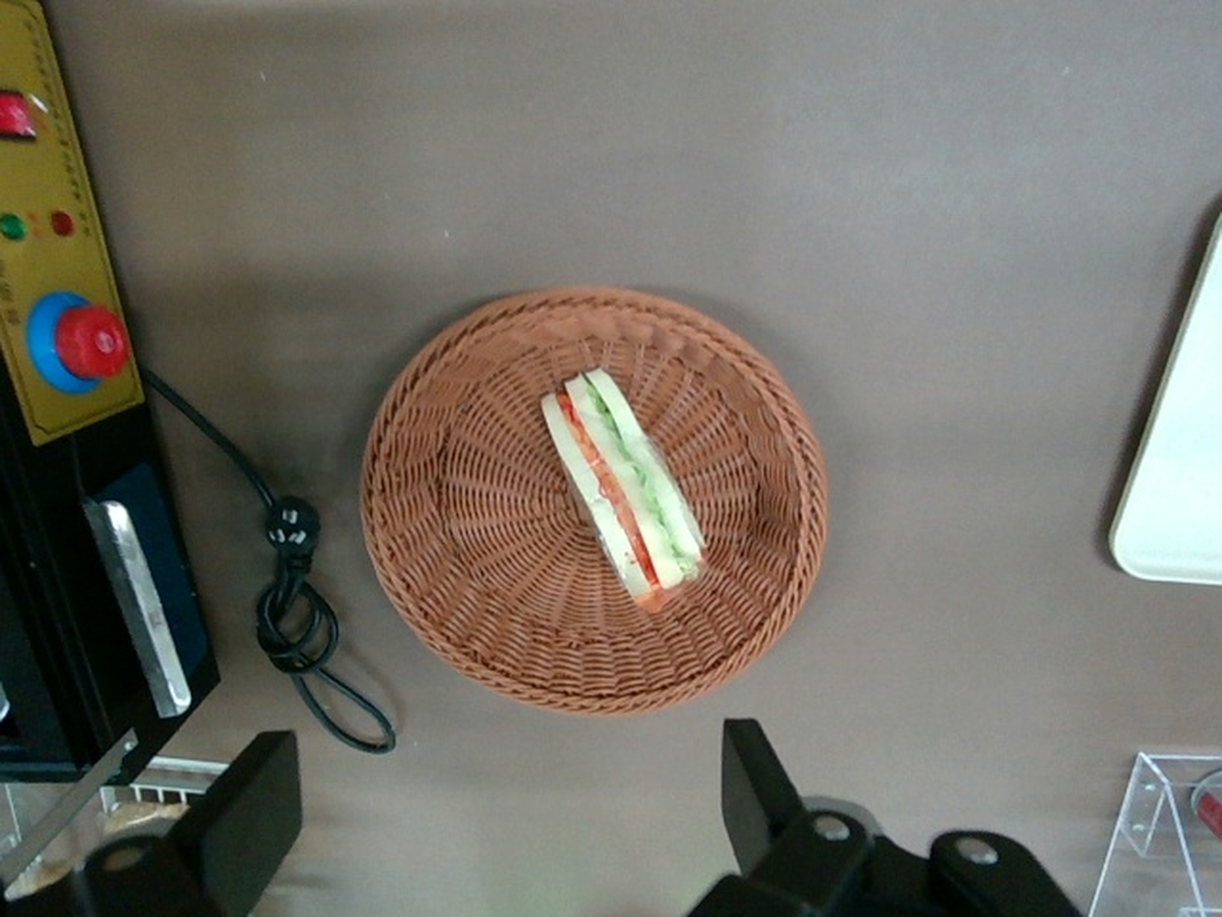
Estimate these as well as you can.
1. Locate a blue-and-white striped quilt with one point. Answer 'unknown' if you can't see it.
unknown
2. For a 20 cm opening, is the round brown basket at (443, 553) narrow enough? Answer 'unknown' if you can't see it.
no
